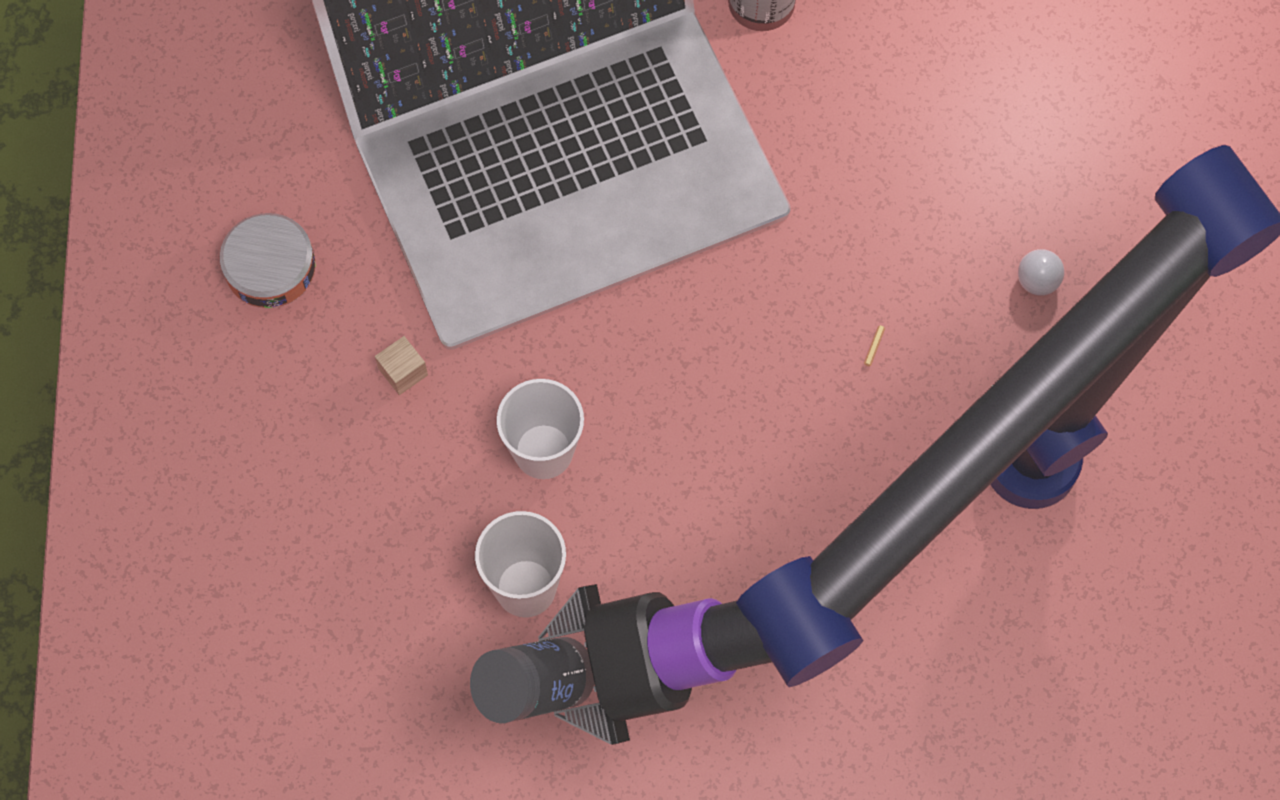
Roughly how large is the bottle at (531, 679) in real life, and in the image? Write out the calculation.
Real size ≈ 9.6 cm
Edges: (471, 692), (590, 667)
Apparent size = √((590 − 471)² + (692 − 667)²) = 122 px
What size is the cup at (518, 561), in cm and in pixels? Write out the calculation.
Real size ≈ 8.4 cm
Edges: (504, 608), (533, 513)
Apparent size = √((533 − 504)² + (608 − 513)²) = 99 px
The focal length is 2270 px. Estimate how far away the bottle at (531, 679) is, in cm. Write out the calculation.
Depth = focal length × real size / apparent size = 2270 × 9.6 / 122 = 178.6 cm
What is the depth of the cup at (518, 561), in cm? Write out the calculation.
Depth = focal length × real size / apparent size = 2270 × 8.4 / 99 = 192.6 cm
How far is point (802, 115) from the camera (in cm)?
218.2
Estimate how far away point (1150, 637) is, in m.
2.004
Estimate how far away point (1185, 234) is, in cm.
161.1
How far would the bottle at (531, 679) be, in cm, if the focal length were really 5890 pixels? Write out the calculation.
Depth = focal length × real size / apparent size = 5890 × 9.6 / 122 = 463.5 cm
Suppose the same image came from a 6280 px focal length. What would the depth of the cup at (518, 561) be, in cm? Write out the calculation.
Depth = focal length × real size / apparent size = 6280 × 8.4 / 99 = 532.8 cm
